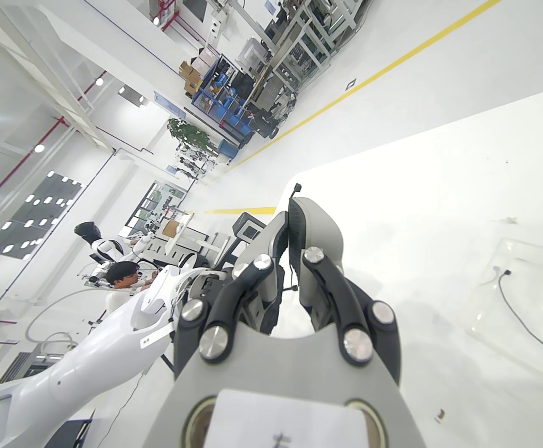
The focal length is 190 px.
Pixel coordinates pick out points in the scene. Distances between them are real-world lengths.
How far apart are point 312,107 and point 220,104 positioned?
2.546m

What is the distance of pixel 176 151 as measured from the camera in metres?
5.506

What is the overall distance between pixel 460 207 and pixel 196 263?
2.914 m

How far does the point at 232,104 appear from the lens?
4317mm

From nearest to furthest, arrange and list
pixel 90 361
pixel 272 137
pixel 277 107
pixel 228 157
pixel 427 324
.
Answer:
pixel 427 324
pixel 90 361
pixel 272 137
pixel 277 107
pixel 228 157

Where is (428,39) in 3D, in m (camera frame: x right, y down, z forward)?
(1.174, -1.424, 1.578)

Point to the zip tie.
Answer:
[296,188]

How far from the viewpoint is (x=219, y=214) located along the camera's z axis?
12.114 ft

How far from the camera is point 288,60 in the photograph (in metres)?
3.718

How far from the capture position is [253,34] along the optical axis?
3884 mm

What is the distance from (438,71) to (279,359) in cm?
195.4

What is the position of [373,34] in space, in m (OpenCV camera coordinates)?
(1.095, -2.239, 2.418)

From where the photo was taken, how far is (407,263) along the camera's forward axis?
10.21 inches

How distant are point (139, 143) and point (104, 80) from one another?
165.5 cm

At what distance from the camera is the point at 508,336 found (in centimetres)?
16.8

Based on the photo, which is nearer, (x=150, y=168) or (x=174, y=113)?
(x=174, y=113)

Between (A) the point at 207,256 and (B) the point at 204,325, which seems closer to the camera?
(B) the point at 204,325

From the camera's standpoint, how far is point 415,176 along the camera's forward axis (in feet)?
1.030
